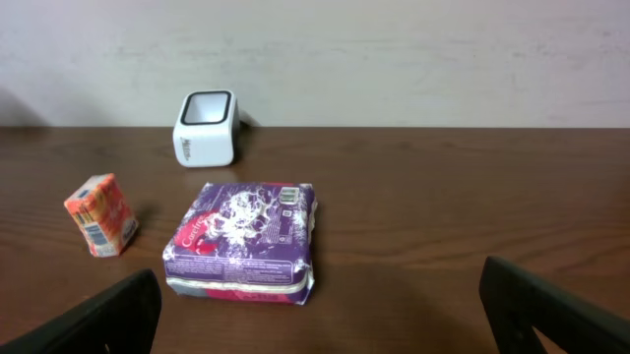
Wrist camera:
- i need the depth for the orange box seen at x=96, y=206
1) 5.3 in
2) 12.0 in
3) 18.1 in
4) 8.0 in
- 2
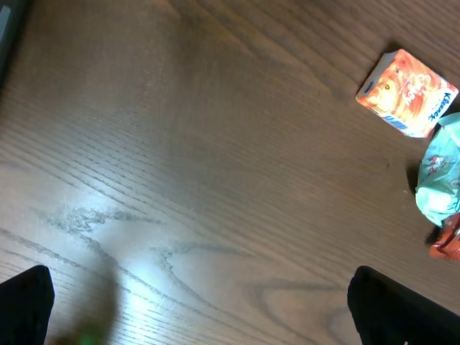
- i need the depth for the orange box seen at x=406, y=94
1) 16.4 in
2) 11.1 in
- 2
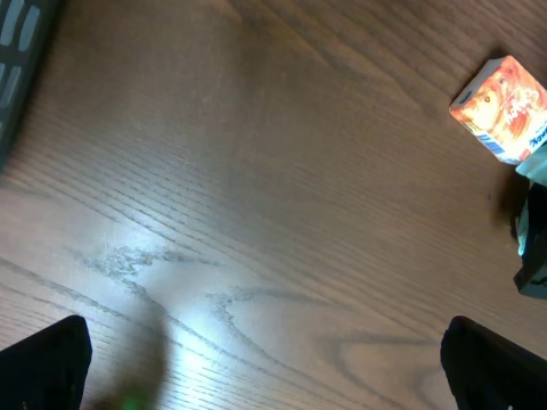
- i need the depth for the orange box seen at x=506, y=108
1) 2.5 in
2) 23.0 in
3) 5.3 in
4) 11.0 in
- 4
